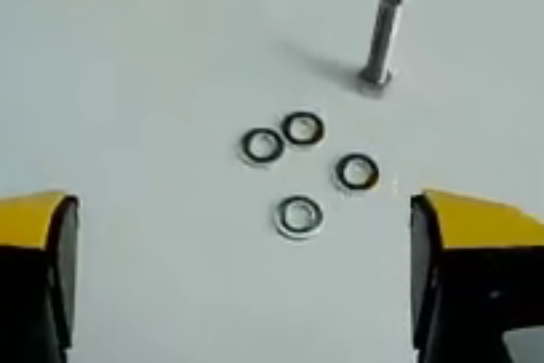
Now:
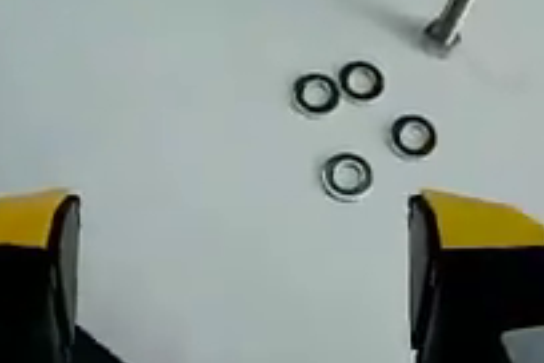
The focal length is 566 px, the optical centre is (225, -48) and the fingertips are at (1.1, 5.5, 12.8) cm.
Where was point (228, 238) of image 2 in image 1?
[195, 284]
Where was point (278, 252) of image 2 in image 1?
[243, 291]
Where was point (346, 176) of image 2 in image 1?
[297, 216]
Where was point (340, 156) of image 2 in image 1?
[289, 199]
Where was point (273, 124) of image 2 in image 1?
[224, 176]
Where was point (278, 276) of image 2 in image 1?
[246, 312]
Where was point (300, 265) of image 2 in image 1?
[264, 301]
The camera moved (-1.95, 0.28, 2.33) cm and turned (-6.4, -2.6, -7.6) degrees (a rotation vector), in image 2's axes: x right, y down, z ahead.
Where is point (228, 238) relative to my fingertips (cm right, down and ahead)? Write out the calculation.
Match in image 1: (195, 284)
Lens distortion: too large to triangulate
Estimated depth ≈ 18.7 cm
Right of the camera ≈ 0.1 cm
Down from the camera ≈ 10.4 cm
From the fingertips = (right, down, depth) − fingertips = (0.1, 10.4, 18.7) − (1.1, 5.5, 12.8) = (-1.0, 4.9, 5.9) cm
Is that point where the fingertips would close? no
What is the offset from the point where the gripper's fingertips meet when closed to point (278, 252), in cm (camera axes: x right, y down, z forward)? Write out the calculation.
Match in image 1: (243, 291)
Lens distortion: too large to triangulate
Estimated depth ≈ 18.3 cm
Right of the camera ≈ 1.9 cm
Down from the camera ≈ 10.8 cm
From the fingertips = (right, down, depth) − fingertips = (1.9, 10.8, 18.3) − (1.1, 5.5, 12.8) = (0.8, 5.3, 5.5) cm
Is that point where the fingertips would close? no
